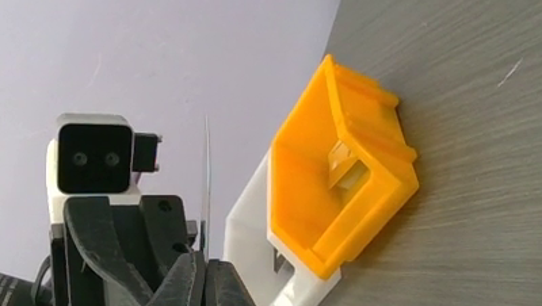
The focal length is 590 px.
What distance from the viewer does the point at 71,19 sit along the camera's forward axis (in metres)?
0.808

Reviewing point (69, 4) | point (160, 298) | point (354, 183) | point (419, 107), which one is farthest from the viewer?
point (69, 4)

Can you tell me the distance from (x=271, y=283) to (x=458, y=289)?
0.281m

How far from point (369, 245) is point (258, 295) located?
5.98 inches

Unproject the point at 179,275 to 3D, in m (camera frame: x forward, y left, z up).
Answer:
(0.125, 0.020, -0.027)

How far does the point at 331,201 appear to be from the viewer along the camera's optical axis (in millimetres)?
588

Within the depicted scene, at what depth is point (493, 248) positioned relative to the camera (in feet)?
1.231

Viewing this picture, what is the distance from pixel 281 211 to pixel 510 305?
239mm

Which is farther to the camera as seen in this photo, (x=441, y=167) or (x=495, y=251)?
(x=441, y=167)

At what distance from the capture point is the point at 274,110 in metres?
0.887

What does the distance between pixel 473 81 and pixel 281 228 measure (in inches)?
7.72

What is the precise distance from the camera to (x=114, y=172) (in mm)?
326

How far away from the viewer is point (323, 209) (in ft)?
1.876

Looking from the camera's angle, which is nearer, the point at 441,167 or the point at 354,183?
the point at 441,167

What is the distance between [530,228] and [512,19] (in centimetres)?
18.0

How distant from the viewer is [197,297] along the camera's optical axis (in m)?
0.112

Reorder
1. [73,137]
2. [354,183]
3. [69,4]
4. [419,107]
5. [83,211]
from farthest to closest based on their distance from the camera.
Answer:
[69,4]
[354,183]
[419,107]
[73,137]
[83,211]

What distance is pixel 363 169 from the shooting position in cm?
57.9

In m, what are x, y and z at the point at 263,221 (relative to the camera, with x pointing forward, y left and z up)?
(0.687, 0.010, -0.081)

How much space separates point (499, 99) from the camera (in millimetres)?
436

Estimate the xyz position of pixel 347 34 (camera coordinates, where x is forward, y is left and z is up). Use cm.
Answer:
(81.0, -9.9, 15.5)

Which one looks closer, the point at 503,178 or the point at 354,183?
the point at 503,178

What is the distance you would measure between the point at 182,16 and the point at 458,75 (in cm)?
47.7
